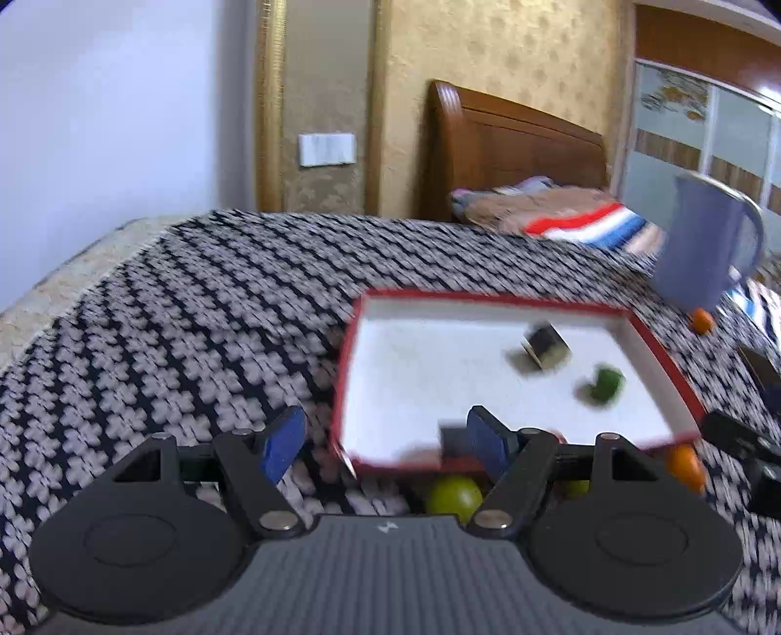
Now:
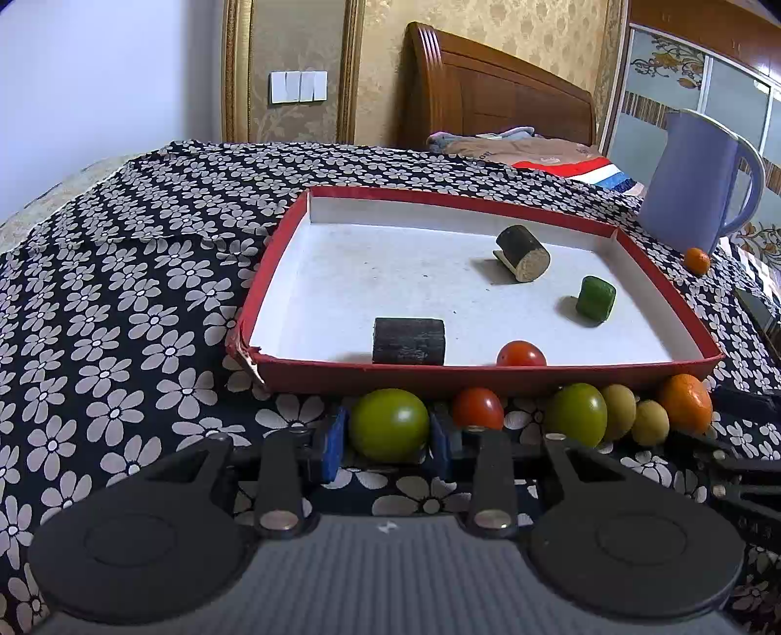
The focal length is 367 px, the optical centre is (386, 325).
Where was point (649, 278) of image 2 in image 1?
[654, 354]
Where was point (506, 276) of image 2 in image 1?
[533, 367]
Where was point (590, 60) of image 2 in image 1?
[601, 103]
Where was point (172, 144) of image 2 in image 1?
[213, 213]
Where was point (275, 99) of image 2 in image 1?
[305, 162]
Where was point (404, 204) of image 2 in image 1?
[446, 302]
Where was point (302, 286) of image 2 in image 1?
[368, 385]
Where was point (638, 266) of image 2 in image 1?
[645, 344]
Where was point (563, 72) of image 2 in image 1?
[575, 117]
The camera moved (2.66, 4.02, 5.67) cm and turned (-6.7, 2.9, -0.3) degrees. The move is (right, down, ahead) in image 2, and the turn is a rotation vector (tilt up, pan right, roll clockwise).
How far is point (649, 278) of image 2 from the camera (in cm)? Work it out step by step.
In image 1: (654, 354)
Lens distortion: too large to triangulate
Depth by eye ≈ 27.5 cm
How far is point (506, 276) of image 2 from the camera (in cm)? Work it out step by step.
In image 1: (533, 367)
Lens distortion: too large to triangulate
Depth by eye ≈ 27.7 cm
